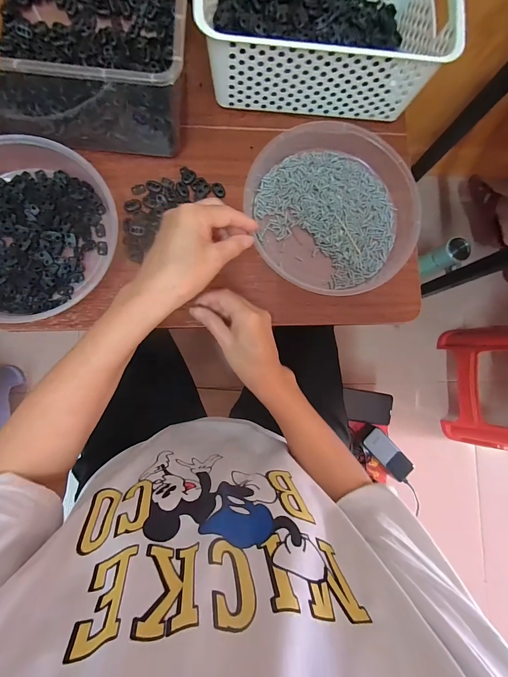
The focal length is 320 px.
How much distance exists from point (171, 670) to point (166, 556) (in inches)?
2.76

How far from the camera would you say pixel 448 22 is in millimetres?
387

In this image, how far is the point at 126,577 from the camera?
0.661 feet

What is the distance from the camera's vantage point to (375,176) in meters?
0.46

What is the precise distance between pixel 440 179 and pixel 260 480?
1.22 m

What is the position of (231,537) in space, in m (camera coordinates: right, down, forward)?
(-0.017, 0.151, 0.240)

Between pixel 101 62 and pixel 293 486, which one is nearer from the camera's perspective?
pixel 293 486

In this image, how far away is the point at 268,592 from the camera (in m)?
0.20

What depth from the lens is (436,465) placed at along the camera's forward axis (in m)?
0.99

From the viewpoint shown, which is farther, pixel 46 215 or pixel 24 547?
pixel 46 215

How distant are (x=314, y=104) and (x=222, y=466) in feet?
1.60

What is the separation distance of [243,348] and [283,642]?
233mm

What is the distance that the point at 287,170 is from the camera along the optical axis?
448 millimetres

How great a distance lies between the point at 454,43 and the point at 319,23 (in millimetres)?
180

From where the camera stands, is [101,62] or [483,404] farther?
[483,404]

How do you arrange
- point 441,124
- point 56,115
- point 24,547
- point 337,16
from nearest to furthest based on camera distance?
point 24,547 < point 56,115 < point 337,16 < point 441,124

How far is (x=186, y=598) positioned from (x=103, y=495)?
0.14 metres

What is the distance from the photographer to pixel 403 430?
1.05m

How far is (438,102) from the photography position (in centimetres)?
79.0

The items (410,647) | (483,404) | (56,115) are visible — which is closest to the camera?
(410,647)

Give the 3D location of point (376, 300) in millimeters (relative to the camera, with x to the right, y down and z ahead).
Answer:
(165, -52, 427)

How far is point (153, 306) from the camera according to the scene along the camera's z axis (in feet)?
0.91

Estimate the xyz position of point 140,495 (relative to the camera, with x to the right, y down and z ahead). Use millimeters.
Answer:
(-100, 139, 279)
